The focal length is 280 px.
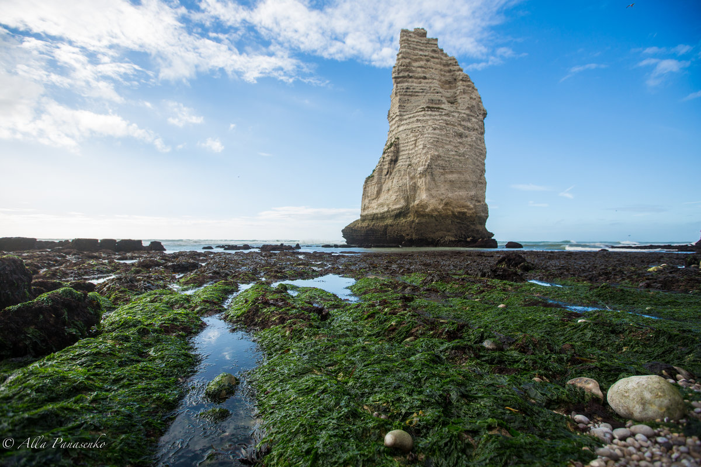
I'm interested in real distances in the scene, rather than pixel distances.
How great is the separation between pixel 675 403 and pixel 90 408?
14.7 ft

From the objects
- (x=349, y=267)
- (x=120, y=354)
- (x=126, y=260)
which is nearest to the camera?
(x=120, y=354)

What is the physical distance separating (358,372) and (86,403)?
2.47 m

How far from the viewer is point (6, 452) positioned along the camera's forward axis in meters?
1.59

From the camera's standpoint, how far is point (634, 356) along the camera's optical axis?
131 inches

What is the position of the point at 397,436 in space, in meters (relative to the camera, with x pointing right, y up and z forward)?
(0.35, -1.50, 2.04)

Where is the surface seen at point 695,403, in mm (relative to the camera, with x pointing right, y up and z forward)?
(2543, -1251, 2031)

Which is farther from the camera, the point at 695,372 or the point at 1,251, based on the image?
the point at 1,251

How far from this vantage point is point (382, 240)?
41469mm

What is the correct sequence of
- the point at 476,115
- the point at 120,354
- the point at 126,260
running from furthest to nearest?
the point at 476,115
the point at 126,260
the point at 120,354

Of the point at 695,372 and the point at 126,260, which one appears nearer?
the point at 695,372

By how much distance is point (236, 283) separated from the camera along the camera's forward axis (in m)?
9.49

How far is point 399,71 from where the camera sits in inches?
1475

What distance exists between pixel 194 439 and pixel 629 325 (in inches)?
213

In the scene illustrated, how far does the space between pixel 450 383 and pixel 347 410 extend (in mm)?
1105

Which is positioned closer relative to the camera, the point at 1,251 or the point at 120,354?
the point at 120,354

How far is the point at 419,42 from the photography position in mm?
38656

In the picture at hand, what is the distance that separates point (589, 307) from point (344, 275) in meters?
8.10

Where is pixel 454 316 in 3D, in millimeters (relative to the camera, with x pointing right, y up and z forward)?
(2018, -1611, 5332)

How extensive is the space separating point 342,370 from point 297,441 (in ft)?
3.86

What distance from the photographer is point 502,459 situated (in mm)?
1836

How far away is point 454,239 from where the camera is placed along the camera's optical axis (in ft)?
117

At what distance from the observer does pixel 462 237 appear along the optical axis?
36.1m
